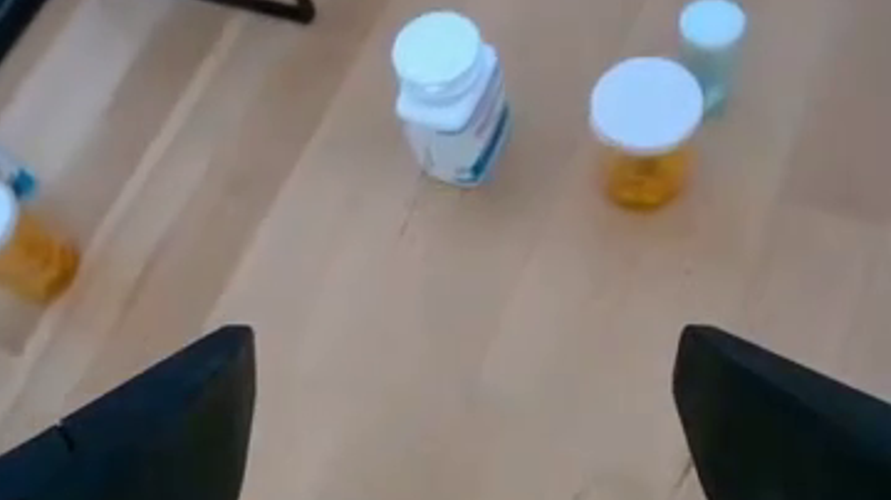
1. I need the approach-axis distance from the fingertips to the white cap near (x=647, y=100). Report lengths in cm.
About 23.7 cm
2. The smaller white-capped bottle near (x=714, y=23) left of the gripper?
No
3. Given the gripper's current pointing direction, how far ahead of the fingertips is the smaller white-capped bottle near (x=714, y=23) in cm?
About 26.1 cm
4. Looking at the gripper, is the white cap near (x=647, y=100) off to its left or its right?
Right
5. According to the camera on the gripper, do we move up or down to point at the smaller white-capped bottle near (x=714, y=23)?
Up
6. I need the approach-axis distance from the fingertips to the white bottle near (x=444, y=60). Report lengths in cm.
About 25.5 cm
